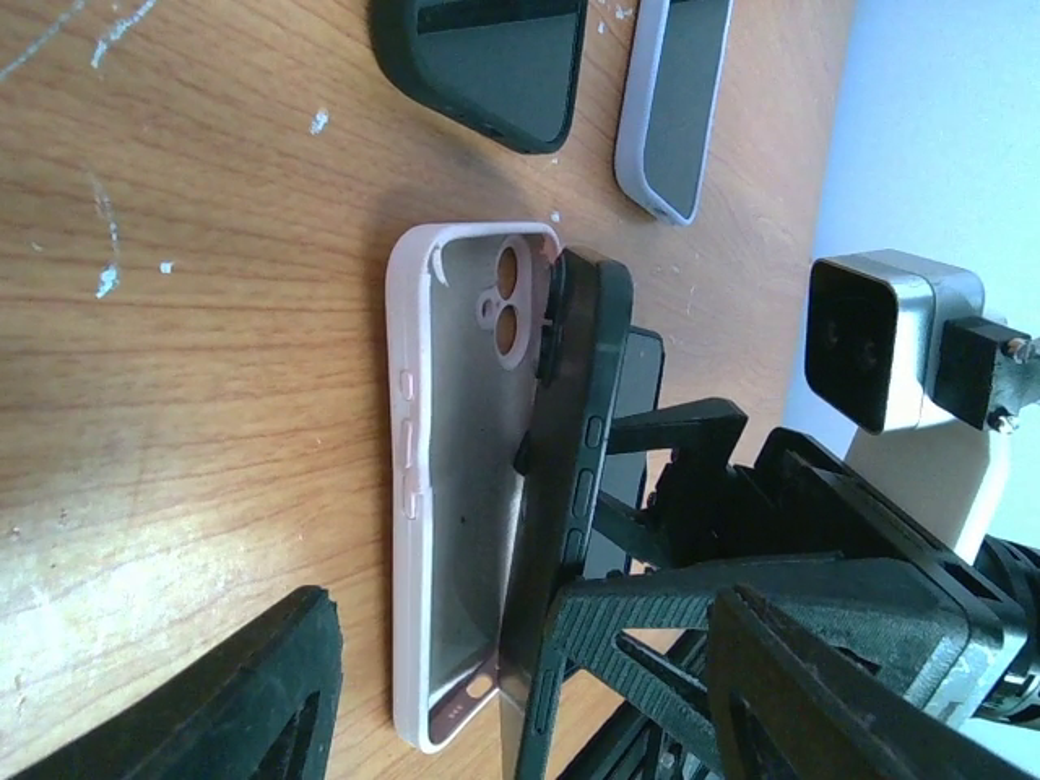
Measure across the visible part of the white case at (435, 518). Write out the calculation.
True size ≈ 14.1 cm
Edge pixels: (404, 738), (478, 224)
Apparent size = √((478 − 404)² + (738 − 224)²) = 519 px
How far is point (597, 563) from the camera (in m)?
0.27
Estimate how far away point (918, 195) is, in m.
0.69
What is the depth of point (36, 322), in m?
0.09
